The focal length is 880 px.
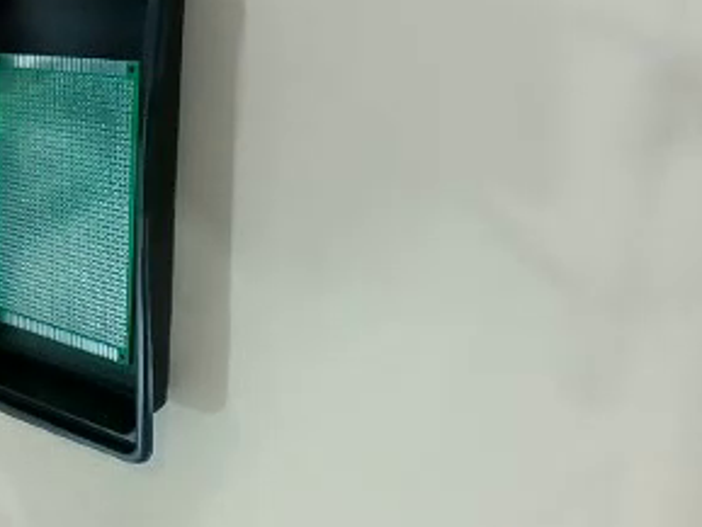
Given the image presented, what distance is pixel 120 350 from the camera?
339 millimetres

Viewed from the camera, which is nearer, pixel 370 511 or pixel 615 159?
pixel 615 159

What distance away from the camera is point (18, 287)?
0.360 metres

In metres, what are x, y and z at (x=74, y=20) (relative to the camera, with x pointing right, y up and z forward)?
(-0.105, 0.096, 0.316)

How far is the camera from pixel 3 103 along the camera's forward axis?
1.120 ft

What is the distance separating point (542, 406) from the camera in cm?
26.4

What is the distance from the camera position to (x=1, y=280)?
363mm

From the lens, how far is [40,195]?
13.48 inches

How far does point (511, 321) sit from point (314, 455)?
0.299 feet

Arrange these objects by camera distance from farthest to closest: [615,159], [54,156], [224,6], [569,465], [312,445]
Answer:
[54,156], [312,445], [224,6], [569,465], [615,159]

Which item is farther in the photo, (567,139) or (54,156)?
(54,156)

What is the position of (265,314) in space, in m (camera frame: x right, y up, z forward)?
(-0.030, -0.018, 0.305)

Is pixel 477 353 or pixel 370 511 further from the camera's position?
pixel 370 511

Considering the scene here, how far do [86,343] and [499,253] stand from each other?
0.181m

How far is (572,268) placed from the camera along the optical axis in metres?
0.252

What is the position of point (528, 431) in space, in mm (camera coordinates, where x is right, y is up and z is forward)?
(57, -52, 268)

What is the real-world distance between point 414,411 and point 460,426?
0.054ft

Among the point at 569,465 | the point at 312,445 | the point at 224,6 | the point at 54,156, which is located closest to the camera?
the point at 569,465

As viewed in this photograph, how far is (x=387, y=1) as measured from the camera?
10.24 inches

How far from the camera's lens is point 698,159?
229 mm

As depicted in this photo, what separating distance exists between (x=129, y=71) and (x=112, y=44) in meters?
0.014

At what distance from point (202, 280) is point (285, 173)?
5.5 cm

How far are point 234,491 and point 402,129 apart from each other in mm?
156
